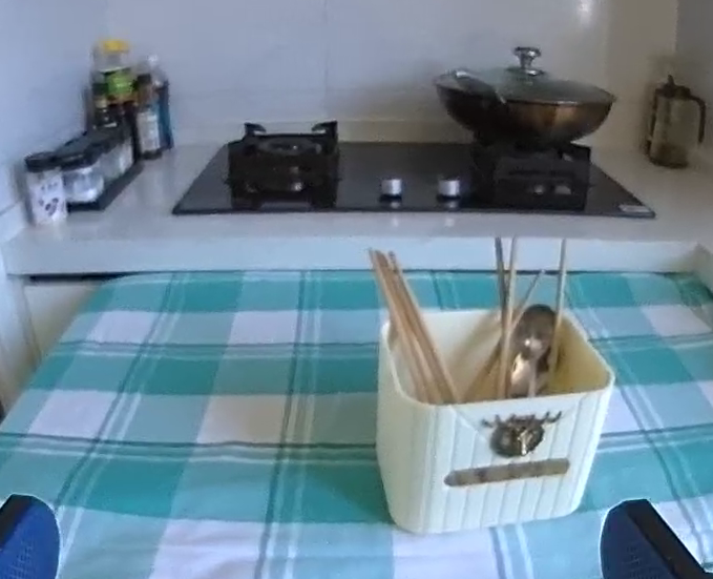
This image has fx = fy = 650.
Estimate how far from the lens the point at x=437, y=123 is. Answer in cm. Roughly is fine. Approximately 137 centimeters
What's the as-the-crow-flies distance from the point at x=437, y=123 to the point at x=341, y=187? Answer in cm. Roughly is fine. Approximately 42 centimeters
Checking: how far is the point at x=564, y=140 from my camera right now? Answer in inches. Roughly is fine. Approximately 41 inches
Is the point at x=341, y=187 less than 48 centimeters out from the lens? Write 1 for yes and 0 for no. 0
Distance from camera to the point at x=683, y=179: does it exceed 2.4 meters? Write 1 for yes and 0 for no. 0
